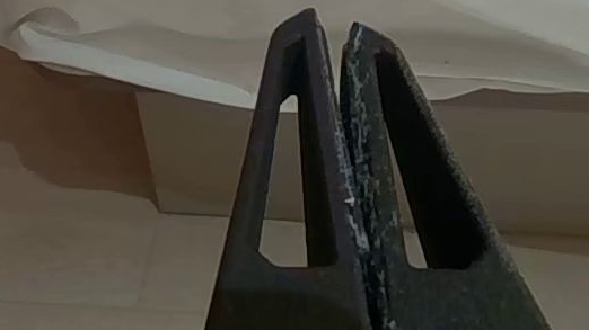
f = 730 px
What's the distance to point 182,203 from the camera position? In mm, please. 913 mm
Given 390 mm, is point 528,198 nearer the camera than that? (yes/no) no
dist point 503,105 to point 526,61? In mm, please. 167 mm
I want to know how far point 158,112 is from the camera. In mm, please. 771 mm
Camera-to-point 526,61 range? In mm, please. 561 mm
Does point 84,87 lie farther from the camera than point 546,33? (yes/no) yes
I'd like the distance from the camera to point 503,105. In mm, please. 724 mm
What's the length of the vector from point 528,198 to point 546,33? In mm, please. 430 mm
